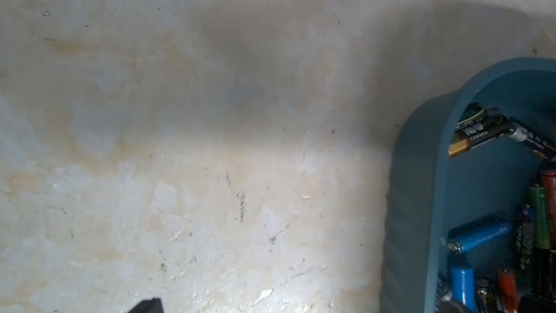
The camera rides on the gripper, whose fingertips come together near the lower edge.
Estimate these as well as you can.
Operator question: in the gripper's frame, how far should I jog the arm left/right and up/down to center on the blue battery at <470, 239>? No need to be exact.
0.11 m right / 0.06 m down
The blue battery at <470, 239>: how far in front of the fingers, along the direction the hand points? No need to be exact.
0.09 m
